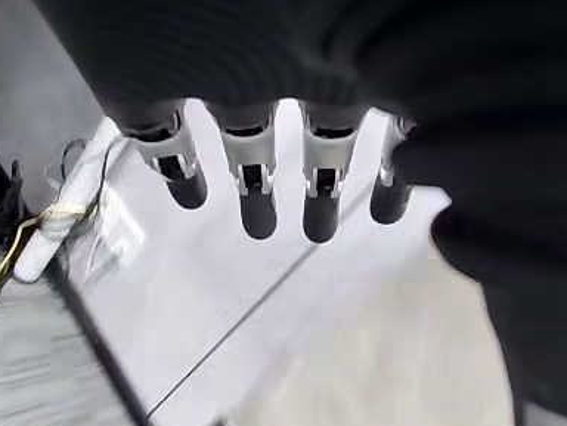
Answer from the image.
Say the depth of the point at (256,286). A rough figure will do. Somewhere near 82 centimetres.
